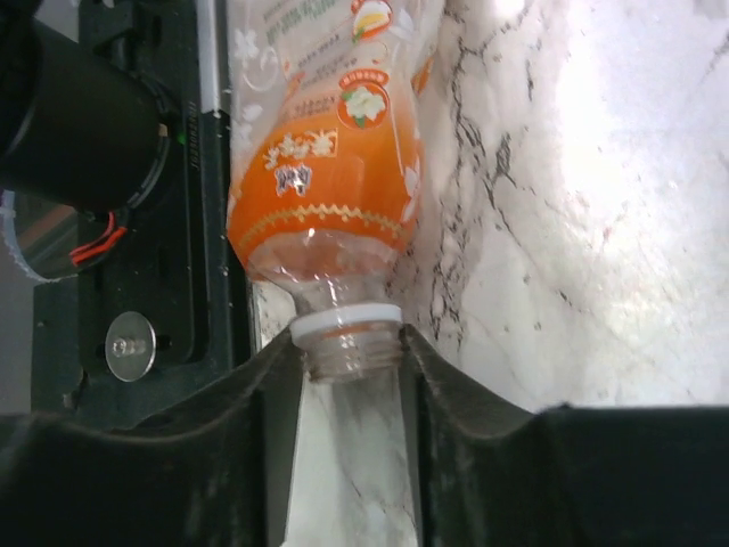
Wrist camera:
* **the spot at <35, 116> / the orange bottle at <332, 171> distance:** 107 millimeters.
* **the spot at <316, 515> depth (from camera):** 159 millimeters.
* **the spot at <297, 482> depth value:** 163 millimeters.
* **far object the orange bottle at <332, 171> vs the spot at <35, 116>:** The spot at <35, 116>.
